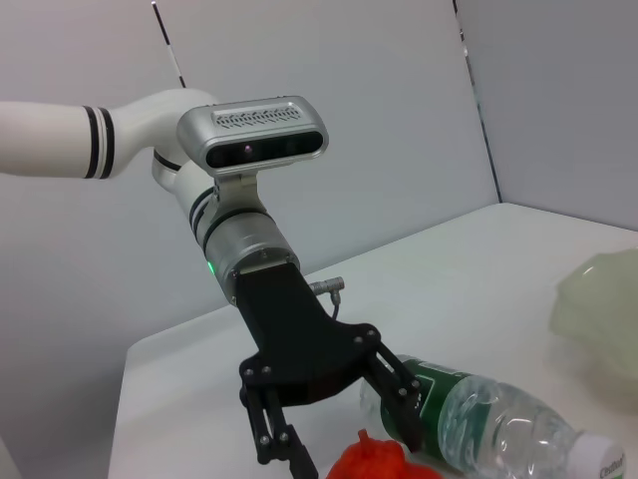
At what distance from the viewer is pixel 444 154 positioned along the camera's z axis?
35.48 inches

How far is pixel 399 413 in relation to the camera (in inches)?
13.19

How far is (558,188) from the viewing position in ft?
2.58

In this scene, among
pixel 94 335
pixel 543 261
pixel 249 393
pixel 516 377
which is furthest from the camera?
pixel 94 335

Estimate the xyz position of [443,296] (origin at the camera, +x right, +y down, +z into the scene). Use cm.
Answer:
(12.9, 6.1, 66.1)

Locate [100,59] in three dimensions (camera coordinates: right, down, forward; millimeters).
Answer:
(-276, -222, 747)

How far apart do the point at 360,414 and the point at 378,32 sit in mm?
550

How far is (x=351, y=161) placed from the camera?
86.4 centimetres

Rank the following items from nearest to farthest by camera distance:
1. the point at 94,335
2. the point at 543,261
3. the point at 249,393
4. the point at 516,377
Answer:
1. the point at 249,393
2. the point at 516,377
3. the point at 543,261
4. the point at 94,335

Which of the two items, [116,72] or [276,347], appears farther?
[116,72]

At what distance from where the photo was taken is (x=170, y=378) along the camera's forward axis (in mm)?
670

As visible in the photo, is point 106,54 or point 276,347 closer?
point 276,347

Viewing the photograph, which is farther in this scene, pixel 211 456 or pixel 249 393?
pixel 211 456

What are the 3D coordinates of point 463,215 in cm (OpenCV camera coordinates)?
(21.1, -4.0, 93.0)

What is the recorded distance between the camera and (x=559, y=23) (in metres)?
0.67

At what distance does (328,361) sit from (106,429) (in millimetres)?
627

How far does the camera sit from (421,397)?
383mm

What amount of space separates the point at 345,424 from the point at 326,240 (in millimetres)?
423

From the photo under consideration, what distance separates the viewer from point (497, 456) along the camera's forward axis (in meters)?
0.34

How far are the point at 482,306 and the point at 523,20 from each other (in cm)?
36.0

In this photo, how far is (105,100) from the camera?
2.484 ft

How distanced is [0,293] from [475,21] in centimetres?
71.5

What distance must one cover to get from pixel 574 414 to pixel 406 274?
35.9 centimetres
